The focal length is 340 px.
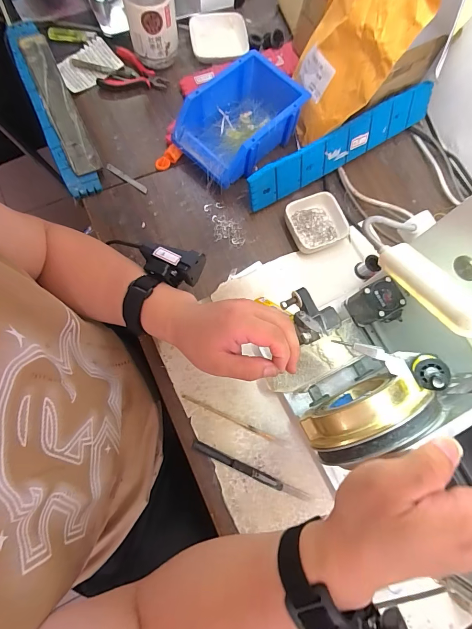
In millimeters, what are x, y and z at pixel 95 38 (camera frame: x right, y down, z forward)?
(-245, -480, 591)

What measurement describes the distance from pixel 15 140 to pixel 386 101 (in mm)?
790

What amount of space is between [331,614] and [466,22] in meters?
0.72

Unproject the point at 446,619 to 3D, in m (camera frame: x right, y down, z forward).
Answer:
(0.264, 0.383, 0.428)

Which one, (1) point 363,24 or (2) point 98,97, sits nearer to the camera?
(1) point 363,24

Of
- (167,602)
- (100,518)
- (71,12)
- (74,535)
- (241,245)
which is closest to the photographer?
(167,602)

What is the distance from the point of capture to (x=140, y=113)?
0.58 meters

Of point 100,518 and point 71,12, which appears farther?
point 71,12

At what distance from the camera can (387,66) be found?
0.42 m

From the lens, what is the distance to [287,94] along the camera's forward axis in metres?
0.55

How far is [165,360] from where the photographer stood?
473 millimetres

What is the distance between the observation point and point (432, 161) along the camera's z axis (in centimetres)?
60.1

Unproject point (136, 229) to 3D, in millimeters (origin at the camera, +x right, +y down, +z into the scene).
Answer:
(-154, -132, 524)

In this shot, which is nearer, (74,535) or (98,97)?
(74,535)

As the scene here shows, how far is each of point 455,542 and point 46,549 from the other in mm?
323

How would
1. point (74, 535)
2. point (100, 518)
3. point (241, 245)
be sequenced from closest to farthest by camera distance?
point (74, 535) < point (100, 518) < point (241, 245)

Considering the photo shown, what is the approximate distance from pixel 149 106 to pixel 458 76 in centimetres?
50.1

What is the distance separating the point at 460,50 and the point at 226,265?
47.7cm

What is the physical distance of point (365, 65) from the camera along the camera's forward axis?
1.485 feet

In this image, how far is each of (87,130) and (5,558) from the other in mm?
567

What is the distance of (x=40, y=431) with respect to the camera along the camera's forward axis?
0.33 meters

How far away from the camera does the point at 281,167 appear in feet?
1.65

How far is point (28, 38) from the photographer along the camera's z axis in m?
0.56
